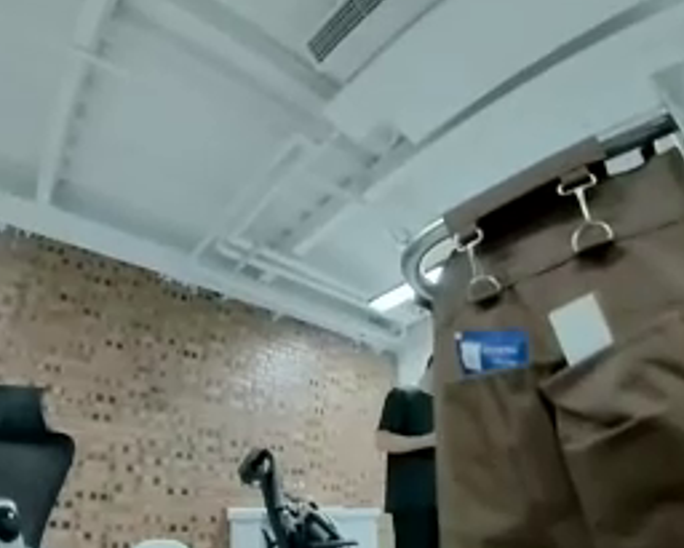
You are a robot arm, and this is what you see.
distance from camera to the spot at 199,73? 7.3 feet.
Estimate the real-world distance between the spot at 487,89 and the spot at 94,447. 9.9 feet.
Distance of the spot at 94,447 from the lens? 7.5 feet.
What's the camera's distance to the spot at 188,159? 8.8 feet.
